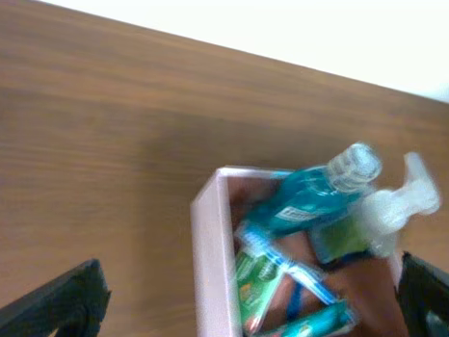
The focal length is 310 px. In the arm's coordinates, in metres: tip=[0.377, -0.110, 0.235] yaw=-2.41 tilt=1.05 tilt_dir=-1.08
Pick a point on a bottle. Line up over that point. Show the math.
Bottle: at (319, 189)
Where the gripper would land: (150, 327)
Offset right in the picture ≈ 0.108 m
Offset up in the picture ≈ 0.102 m
Picture right, in the arm's axes = (cos(yaw), sin(yaw)) = (cos(-2.41), sin(-2.41)) = (-0.744, -0.668)
Picture up, in the arm's axes = (-sin(yaw), cos(yaw)) = (0.668, -0.744)
Move = offset right × picture right + offset up × picture up = 0.108 × (-0.744, -0.668) + 0.102 × (0.668, -0.744) = (-0.012, -0.148) m
Target = tip + move = (0.377, -0.110) + (-0.012, -0.148) = (0.365, -0.258) m
Distance to move = √((-0.012)² + (-0.148)²) = 0.148 m
Lined up already (within 0.02 m)? 0.148 ≥ 0.02, so no
